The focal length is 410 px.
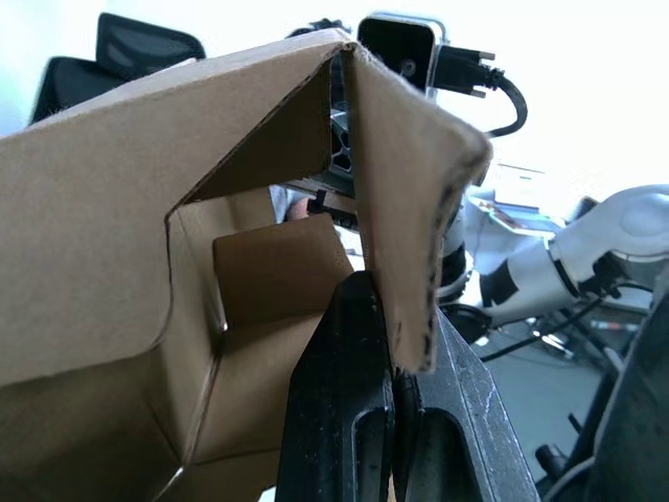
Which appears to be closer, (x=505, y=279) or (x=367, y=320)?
(x=367, y=320)

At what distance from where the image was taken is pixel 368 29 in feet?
0.689

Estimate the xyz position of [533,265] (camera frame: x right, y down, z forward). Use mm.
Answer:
(174, 13, 363)

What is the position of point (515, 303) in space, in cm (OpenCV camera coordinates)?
(16.3, 4.8, 37.3)

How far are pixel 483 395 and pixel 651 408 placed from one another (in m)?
0.294

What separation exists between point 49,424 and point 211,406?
0.164 ft

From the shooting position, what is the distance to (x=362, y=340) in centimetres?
7.0

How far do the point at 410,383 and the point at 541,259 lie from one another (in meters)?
0.339

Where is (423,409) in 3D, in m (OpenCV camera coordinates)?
(0.013, 0.023, 0.060)

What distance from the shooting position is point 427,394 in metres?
0.062

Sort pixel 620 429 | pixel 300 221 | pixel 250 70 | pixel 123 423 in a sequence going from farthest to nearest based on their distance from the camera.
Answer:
1. pixel 620 429
2. pixel 300 221
3. pixel 123 423
4. pixel 250 70

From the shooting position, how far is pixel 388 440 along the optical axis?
0.061 metres

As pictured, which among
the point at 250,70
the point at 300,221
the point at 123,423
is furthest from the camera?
the point at 300,221

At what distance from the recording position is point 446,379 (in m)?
0.065

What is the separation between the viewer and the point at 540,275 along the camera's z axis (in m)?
0.356

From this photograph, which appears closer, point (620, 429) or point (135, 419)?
point (135, 419)

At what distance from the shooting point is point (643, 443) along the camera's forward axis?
279mm

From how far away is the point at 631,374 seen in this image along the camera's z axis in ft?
0.942

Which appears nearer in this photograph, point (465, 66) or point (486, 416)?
point (486, 416)

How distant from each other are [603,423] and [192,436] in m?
0.329

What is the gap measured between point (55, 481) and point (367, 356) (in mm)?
64

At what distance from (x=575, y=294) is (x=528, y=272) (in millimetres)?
41

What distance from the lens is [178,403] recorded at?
10.2 cm
